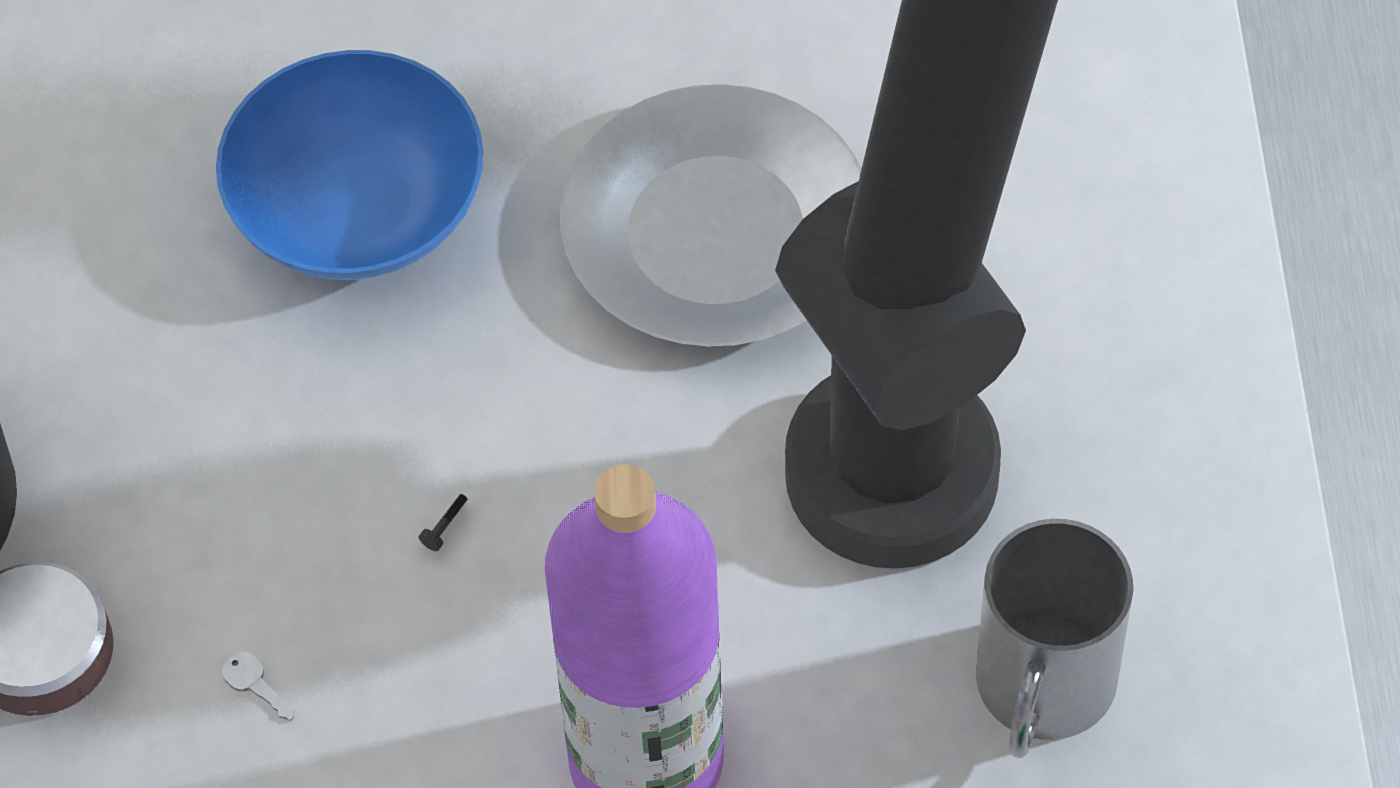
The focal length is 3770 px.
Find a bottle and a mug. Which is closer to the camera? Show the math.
Bottle: pixel (637, 638), depth: about 190.1 cm
Mug: pixel (1058, 607), depth: about 215.2 cm
Comparison: 190.1 < 215.2
Closer to the camera: bottle
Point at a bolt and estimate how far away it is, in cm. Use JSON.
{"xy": [434, 535], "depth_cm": 218.3}
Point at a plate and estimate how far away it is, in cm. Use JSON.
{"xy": [699, 210], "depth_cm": 230.3}
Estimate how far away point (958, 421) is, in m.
2.189
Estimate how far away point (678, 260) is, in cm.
228.6
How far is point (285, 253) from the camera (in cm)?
227.7
